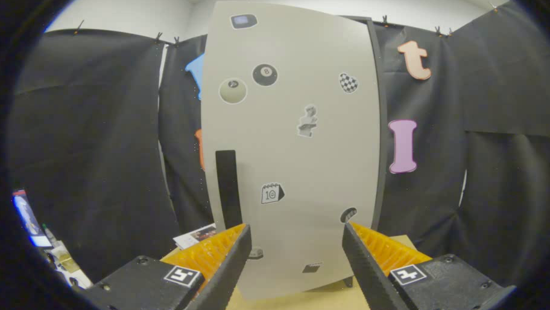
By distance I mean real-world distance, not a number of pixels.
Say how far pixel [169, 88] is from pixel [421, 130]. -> 1509 millimetres
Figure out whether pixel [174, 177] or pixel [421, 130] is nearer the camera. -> pixel [421, 130]
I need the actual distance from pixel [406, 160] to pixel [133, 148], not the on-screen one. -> 1484 millimetres
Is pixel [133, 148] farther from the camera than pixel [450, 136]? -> yep
